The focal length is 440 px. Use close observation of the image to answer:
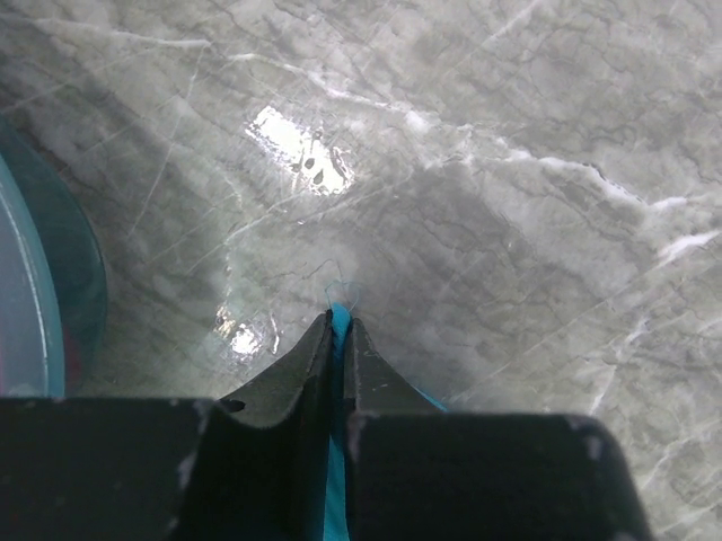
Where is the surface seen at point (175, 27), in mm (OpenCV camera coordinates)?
(-59, -79, 141)

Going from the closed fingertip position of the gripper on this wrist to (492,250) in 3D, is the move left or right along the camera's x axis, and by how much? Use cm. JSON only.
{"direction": "right", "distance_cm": 5.1}

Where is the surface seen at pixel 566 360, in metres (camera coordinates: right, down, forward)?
(0.073, 0.031, 0.155)

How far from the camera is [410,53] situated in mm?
142

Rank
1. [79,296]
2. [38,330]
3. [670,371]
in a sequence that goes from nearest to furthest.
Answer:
1. [38,330]
2. [79,296]
3. [670,371]

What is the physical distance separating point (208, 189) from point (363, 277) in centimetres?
6.0

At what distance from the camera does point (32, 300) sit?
0.074 metres

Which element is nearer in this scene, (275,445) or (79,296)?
(275,445)

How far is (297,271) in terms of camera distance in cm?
15.1

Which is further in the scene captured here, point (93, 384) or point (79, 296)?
point (93, 384)

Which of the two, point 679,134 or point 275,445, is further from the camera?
point 679,134

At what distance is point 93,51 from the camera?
142 mm

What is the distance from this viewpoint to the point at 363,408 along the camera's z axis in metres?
0.075

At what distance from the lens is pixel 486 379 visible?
0.512 feet

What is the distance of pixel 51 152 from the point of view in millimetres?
146

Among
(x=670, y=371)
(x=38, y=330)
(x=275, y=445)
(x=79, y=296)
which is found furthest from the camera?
(x=670, y=371)

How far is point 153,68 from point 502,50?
0.114 metres

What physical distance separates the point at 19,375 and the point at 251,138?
0.314ft

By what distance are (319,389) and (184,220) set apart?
0.085m

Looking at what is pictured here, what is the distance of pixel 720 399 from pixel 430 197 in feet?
0.419

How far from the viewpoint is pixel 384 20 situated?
14.1 centimetres

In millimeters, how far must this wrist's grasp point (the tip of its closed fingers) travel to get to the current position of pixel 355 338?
30

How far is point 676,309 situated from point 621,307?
0.020 metres

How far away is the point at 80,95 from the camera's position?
144 mm

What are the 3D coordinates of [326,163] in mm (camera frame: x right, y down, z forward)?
(-11, -36, 147)

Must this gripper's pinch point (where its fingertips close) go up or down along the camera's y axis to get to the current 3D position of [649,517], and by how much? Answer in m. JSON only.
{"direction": "down", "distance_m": 0.074}

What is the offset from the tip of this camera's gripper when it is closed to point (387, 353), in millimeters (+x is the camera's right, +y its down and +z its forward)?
(16, 10, 6)
